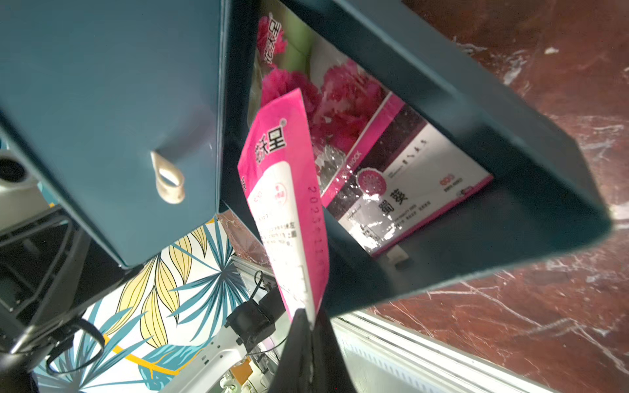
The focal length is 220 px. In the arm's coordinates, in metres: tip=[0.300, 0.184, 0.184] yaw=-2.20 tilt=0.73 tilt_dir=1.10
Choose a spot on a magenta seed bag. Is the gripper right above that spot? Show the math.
Magenta seed bag: pixel (276, 164)
Where the gripper would land: (403, 208)
Error right in the image: about -0.032 m
Error up in the image: about 0.054 m
Image right, in the arm's axes = (cos(yaw), sin(yaw)) = (cos(-2.20), sin(-2.20)) = (-0.589, -0.808)
Image up, in the arm's axes = (-sin(yaw), cos(yaw)) = (0.808, -0.589)
Move = error right * image right + error up * image up = -0.032 * (-0.589, -0.808) + 0.054 * (0.808, -0.589) = (0.062, -0.006) m
New position = tip + move = (0.300, 0.184) + (0.062, -0.006) = (0.362, 0.178) m
Distance to move = sqrt(0.062^2 + (-0.006)^2) = 0.062 m
Lined up (within 0.02 m)? 0.062 >= 0.02, so no
